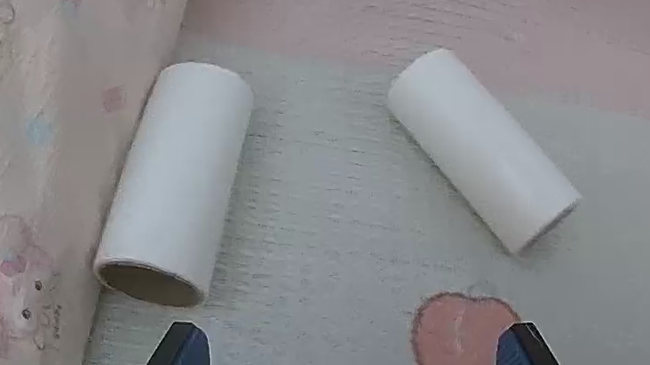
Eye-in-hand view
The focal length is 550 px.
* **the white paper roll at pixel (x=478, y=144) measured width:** 44 millimeters
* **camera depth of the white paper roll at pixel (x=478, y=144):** 256 millimeters
